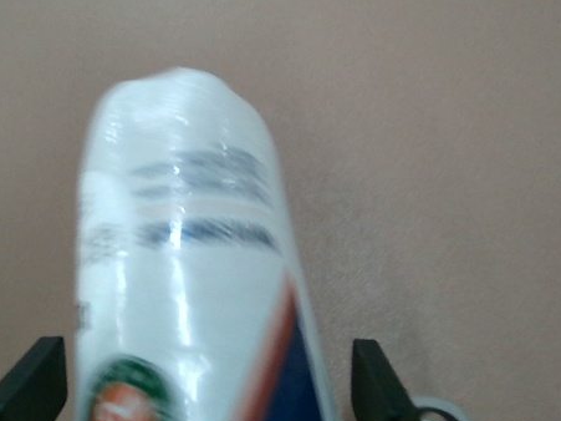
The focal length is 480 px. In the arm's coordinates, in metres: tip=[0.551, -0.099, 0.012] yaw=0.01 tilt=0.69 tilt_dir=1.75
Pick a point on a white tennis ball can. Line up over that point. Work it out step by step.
White tennis ball can: at (192, 302)
Where the gripper would land: (208, 366)
Gap right in the picture ~ 0.009 m (as if seen from straight overhead; perspective puts the point's pixel left of the landing spot)
Gap up in the picture ~ 0.001 m
Picture right, in the arm's axes = (cos(yaw), sin(yaw)) = (cos(0.01), sin(0.01)) = (1.000, 0.010)
Picture up, in the arm's axes = (-sin(yaw), cos(yaw)) = (-0.010, 1.000)
Move = gap right * picture right + gap up * picture up = 0.009 * (1.000, 0.010) + 0.001 * (-0.010, 1.000) = (0.009, 0.001) m
Target = tip + move = (0.551, -0.099) + (0.009, 0.001) = (0.560, -0.098) m
Length of the move = sqrt(0.009**2 + 0.001**2) = 0.009 m
Lined up before moving (within 0.02 m)? 0.009 < 0.02, so yes
